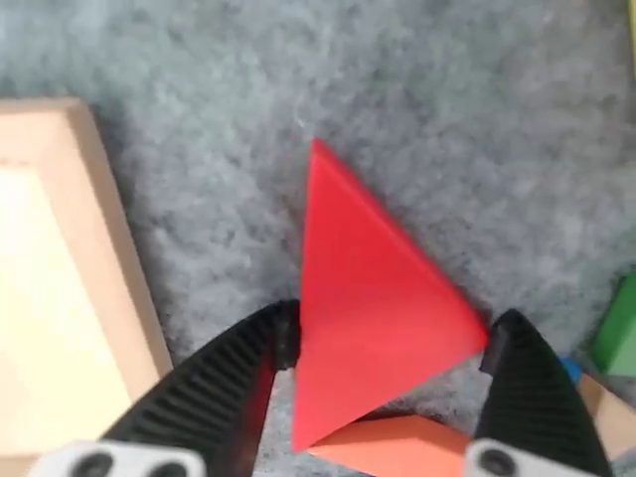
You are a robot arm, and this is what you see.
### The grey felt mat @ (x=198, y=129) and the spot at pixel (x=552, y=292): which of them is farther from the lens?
The spot at pixel (x=552, y=292) is further away.

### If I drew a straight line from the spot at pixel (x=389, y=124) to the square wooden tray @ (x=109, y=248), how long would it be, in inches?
Straight line: 2.5in.

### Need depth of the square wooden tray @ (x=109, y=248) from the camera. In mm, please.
The camera is 96mm from the square wooden tray @ (x=109, y=248).

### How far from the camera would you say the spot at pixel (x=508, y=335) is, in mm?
Somewhere near 109mm.

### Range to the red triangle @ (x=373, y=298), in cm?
Roughly 10.9cm from the viewpoint.

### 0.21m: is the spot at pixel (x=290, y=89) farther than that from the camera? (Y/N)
N

